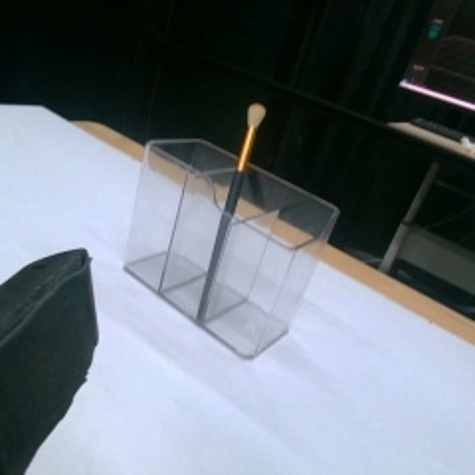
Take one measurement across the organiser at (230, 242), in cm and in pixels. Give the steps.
Physical size ≈ 11.9 cm
Edges: (180, 311), (253, 165)
Size in pixels = √((253 - 180)² + (311 - 165)²) = 163 px
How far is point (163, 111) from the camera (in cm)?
155.2
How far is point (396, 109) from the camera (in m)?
1.968
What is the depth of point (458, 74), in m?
1.478
